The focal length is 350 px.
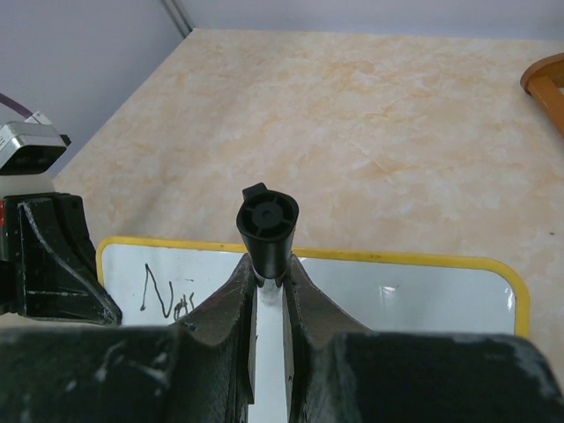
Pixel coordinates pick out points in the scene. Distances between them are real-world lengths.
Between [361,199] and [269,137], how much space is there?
18.1 centimetres

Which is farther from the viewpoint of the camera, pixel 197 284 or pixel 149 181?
pixel 149 181

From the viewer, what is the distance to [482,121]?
398 millimetres

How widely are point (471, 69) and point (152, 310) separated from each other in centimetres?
47.2

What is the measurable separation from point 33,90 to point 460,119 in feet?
2.31

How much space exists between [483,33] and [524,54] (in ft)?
0.24

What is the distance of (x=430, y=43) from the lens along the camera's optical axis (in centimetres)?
49.8

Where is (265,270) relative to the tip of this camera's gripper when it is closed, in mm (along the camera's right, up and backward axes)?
(-1, 4, 48)

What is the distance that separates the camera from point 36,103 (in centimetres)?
62.7

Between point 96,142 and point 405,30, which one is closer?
point 405,30

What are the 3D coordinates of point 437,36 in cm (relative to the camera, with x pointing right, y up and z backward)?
(22.9, 26.1, -50.1)

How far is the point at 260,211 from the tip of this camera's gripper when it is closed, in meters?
0.07

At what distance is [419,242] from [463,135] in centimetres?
14.9

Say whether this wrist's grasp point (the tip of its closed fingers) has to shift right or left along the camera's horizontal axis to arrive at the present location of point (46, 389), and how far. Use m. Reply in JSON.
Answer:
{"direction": "left", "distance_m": 0.017}

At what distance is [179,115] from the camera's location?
61.4 cm

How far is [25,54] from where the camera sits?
23.31 inches

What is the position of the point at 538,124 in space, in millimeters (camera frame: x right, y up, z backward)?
(280, 98, -373)

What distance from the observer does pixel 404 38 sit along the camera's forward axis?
52.2 centimetres

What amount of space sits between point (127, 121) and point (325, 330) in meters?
0.70

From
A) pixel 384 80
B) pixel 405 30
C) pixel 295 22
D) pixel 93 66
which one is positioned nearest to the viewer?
pixel 384 80

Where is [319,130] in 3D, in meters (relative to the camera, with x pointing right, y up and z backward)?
(0.052, 0.116, -0.478)

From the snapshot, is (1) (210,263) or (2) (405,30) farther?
(2) (405,30)

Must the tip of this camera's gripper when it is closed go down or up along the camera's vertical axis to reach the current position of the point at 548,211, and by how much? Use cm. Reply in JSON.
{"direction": "up", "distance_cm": 2.3}

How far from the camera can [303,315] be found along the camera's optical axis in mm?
87

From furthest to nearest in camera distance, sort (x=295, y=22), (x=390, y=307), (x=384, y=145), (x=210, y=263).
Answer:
(x=295, y=22) > (x=384, y=145) > (x=210, y=263) > (x=390, y=307)

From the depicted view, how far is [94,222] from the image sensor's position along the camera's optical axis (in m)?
0.54

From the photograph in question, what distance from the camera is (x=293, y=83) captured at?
1.820 feet
